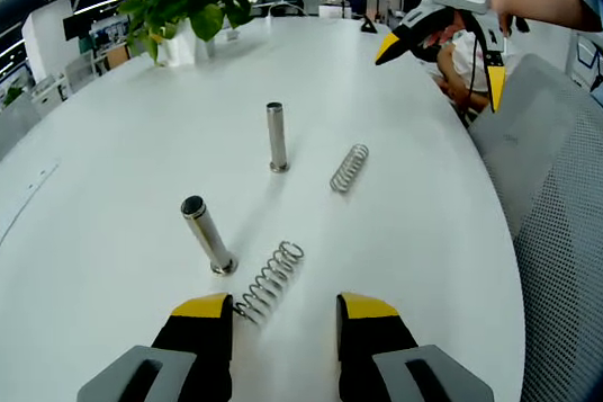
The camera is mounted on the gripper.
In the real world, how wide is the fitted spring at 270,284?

1.7 centimeters.

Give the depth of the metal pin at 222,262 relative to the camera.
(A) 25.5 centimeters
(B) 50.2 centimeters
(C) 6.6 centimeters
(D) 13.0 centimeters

D

